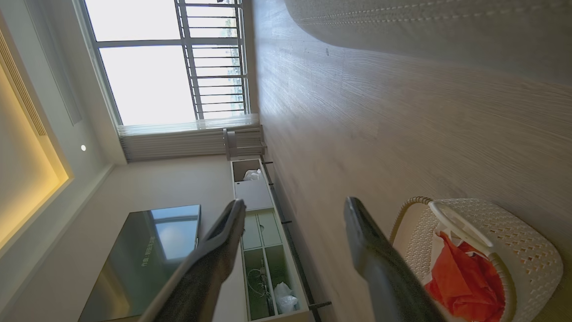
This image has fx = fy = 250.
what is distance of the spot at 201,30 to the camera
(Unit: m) 3.20m
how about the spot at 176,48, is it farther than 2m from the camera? yep
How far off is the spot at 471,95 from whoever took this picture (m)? 0.45m
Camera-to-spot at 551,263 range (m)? 0.31m
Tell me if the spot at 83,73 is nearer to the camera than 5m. yep
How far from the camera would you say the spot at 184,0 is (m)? 3.02m
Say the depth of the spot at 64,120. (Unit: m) 2.83m
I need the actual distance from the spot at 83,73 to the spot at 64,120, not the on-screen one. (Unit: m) 0.62m
